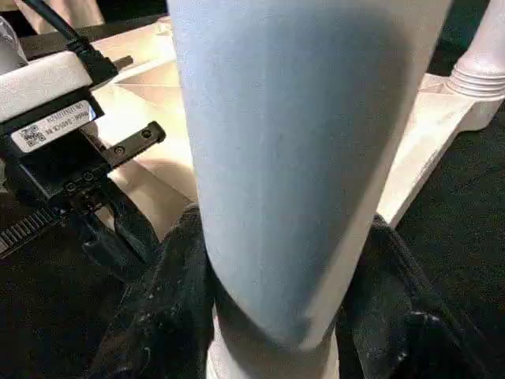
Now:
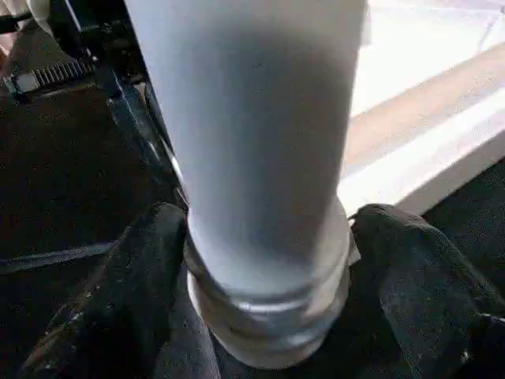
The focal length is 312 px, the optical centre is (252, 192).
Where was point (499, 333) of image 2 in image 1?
on the gripper
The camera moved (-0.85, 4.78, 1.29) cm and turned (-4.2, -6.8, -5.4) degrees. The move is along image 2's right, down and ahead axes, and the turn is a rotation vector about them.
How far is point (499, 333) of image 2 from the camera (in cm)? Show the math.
Same point in image 1: it moves with the camera, so can't triangulate
Depth ≈ 5.4 cm
